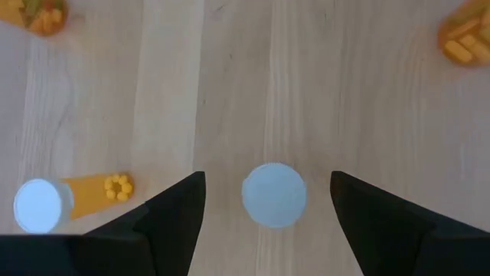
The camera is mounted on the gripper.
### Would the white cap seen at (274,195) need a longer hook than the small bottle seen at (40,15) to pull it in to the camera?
no

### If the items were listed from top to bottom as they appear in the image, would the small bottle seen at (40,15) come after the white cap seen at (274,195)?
no

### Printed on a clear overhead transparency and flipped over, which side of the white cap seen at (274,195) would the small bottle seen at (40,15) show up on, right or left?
right

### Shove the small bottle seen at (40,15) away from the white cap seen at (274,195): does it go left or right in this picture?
left

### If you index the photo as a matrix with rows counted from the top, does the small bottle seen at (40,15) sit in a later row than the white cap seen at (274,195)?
no

